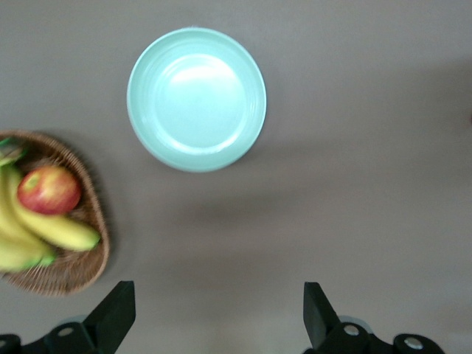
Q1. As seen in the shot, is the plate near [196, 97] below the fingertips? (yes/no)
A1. no

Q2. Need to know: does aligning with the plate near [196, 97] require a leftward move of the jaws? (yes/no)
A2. yes

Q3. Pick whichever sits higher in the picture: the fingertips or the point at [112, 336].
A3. the fingertips

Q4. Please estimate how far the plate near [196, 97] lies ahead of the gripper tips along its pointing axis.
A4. 27.3 cm

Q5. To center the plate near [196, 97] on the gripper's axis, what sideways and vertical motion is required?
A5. 5.2 cm to the left, 16.1 cm up

